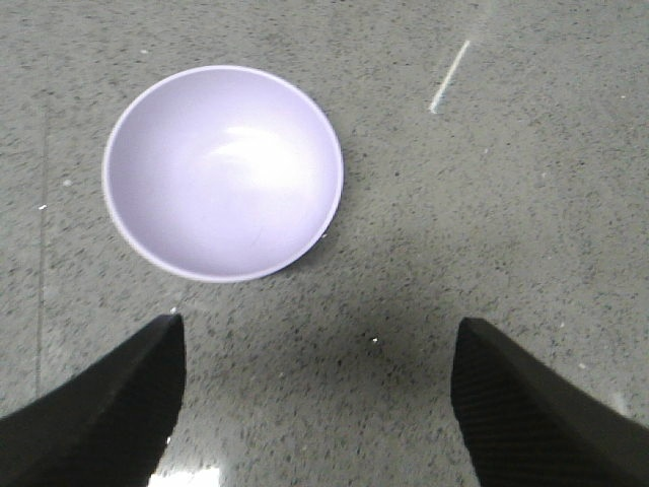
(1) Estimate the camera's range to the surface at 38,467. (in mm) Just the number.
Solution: 61
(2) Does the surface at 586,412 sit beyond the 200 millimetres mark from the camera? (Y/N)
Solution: N
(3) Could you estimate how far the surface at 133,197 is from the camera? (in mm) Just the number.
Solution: 291
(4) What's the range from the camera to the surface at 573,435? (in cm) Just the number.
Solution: 7.2
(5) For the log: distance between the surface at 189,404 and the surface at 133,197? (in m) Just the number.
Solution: 0.125
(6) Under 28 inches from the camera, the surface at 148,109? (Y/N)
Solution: Y
